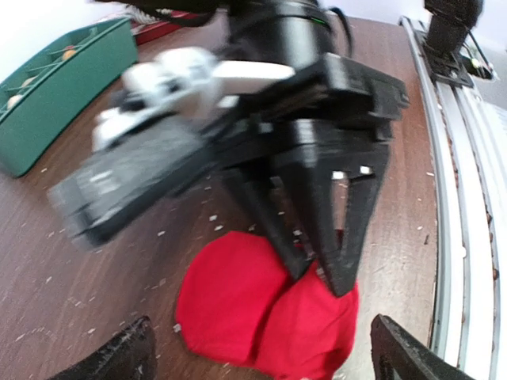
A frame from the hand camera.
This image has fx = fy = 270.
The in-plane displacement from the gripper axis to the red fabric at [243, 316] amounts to 0.011 m left and 0.031 m down.
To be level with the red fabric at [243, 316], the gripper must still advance 0.034 m.
